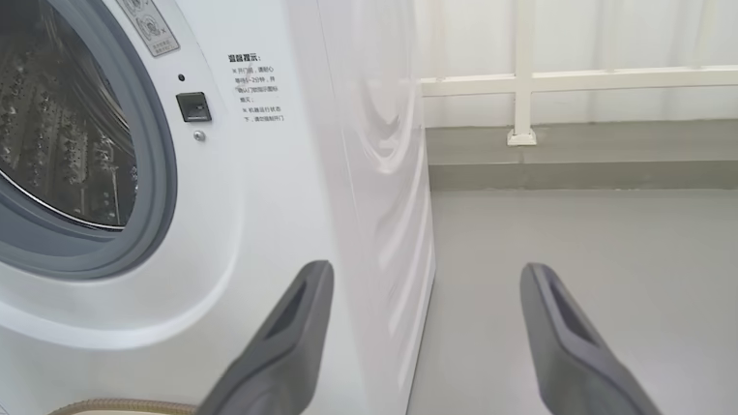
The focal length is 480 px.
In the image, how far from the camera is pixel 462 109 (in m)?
1.209

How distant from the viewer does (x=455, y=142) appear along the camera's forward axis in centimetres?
119.2

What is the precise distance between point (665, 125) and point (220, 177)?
1.135 metres

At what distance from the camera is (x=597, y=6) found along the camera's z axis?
3.261 ft

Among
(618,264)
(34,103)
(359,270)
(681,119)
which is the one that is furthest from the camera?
(681,119)

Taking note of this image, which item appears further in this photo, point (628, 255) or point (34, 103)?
point (628, 255)

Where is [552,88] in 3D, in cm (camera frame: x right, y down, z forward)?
(41.9, -27.0, 105.8)

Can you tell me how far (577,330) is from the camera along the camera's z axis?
0.288 feet

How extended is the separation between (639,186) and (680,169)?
88mm

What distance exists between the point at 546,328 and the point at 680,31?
116.5cm

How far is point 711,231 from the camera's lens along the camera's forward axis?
848 mm

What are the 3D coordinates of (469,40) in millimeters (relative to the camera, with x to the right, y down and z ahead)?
(233, -387, 1090)

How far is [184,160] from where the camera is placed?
0.383 meters

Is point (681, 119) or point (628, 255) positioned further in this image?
point (681, 119)

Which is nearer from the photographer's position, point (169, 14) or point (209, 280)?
point (169, 14)

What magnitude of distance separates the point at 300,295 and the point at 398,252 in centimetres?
48.5

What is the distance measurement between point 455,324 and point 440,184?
440mm

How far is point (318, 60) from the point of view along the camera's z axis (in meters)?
0.330

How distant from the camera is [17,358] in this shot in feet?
1.828

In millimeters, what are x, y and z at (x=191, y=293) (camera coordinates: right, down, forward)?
(-162, 80, 457)

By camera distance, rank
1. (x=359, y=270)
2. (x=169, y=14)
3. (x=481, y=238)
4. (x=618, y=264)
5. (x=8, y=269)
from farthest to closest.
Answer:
(x=481, y=238), (x=618, y=264), (x=8, y=269), (x=359, y=270), (x=169, y=14)

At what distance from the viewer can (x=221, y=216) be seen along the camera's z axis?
40.0cm

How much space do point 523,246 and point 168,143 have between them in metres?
0.695
